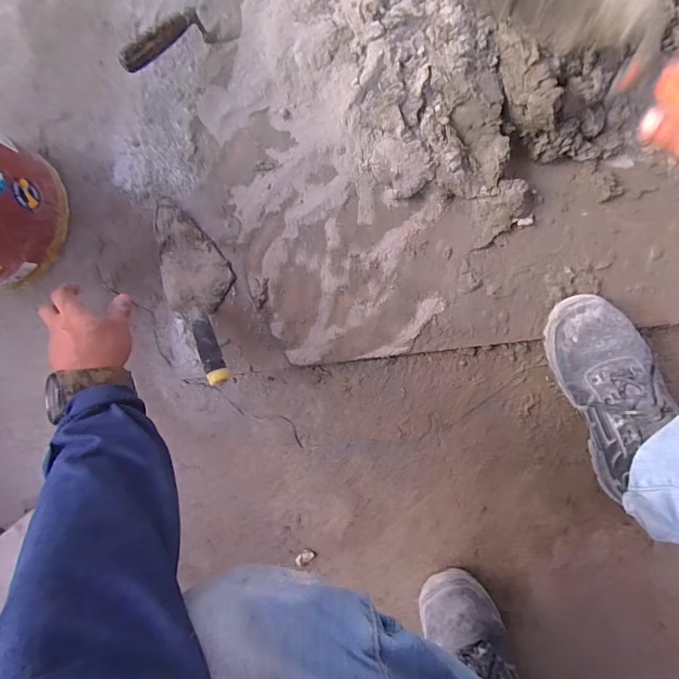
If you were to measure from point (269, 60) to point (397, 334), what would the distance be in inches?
17.83

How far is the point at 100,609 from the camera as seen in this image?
196mm

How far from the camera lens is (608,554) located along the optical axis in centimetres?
51.9

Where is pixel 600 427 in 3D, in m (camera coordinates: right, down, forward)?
(0.312, 0.105, 0.447)

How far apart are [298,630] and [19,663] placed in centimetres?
14.0

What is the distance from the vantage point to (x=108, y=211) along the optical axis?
650mm

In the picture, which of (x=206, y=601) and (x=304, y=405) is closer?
(x=206, y=601)

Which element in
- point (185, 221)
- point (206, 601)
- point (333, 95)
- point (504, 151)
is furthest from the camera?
point (185, 221)

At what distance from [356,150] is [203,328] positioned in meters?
0.329

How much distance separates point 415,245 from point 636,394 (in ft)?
1.069

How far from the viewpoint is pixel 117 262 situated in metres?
0.640

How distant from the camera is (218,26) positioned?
58.2 centimetres

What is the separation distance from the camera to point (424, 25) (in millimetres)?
465

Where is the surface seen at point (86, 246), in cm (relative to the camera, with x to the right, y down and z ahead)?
(-44.0, -16.3, 65.0)

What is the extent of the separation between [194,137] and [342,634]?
26.38 inches

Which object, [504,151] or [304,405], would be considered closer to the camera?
[504,151]

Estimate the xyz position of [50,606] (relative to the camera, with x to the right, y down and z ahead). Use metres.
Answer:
(-0.147, 0.136, 0.190)

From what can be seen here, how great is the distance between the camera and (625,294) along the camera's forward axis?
50.3 cm

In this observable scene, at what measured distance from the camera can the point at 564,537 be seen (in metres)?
0.523

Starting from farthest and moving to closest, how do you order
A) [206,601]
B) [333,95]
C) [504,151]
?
[333,95]
[504,151]
[206,601]

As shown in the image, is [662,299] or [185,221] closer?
[662,299]

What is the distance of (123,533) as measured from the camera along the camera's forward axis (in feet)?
0.754

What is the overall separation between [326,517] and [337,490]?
0.044 metres
